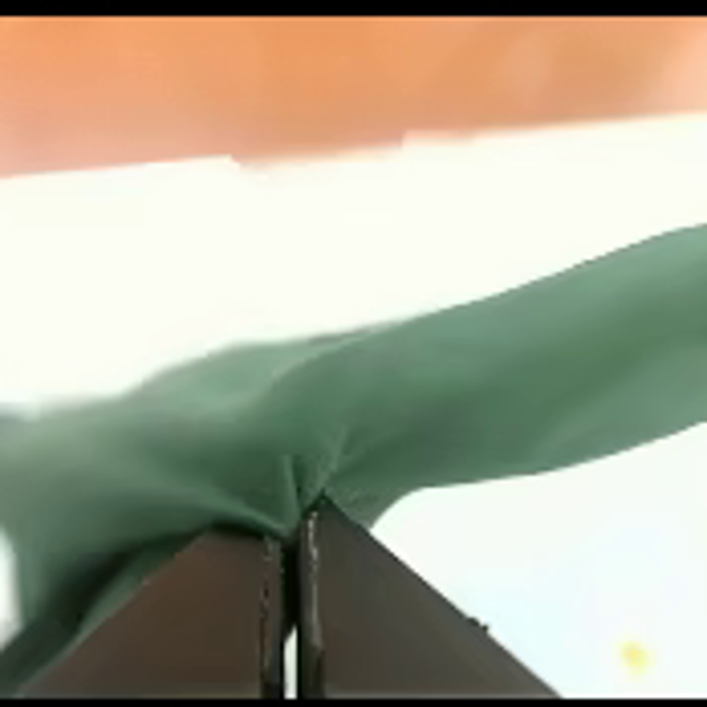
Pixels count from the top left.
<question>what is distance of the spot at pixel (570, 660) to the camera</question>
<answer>It's 78.6 centimeters away.</answer>
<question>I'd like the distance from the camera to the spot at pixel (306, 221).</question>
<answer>Roughly 91.4 centimeters from the viewpoint.</answer>
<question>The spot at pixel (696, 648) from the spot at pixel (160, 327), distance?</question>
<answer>roughly 54.1 centimeters</answer>
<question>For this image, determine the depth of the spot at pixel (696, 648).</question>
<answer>Looks like 86.5 centimeters.</answer>
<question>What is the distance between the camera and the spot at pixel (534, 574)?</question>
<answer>The spot at pixel (534, 574) sits about 81.5 centimeters away.</answer>
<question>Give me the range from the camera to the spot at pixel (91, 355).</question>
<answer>It's 71.7 centimeters away.</answer>
